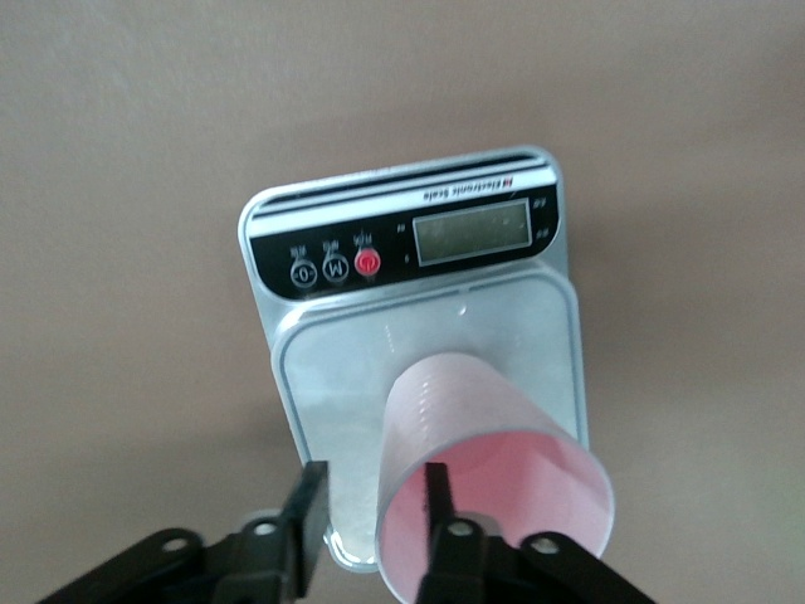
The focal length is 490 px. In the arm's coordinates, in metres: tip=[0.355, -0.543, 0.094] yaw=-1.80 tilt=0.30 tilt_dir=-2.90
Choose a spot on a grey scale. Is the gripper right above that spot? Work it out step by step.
Grey scale: at (415, 327)
Spot straight below the gripper: (375, 491)
Gap right in the image ≈ 0.025 m
Gap up in the image ≈ 0.027 m
Image right, in the arm's axes = (cos(yaw), sin(yaw)) = (cos(-1.80), sin(-1.80)) = (-0.227, -0.974)
Image up, in the arm's axes = (-sin(yaw), cos(yaw)) = (0.974, -0.227)
Move = gap right * image right + gap up * image up = 0.025 * (-0.227, -0.974) + 0.027 * (0.974, -0.227) = (0.021, -0.030) m
Target = tip + move = (0.355, -0.543) + (0.021, -0.030) = (0.376, -0.573) m
Distance to move = sqrt(0.021^2 + (-0.030)^2) = 0.037 m
Lined up (within 0.02 m)? 0.037 >= 0.02, so no
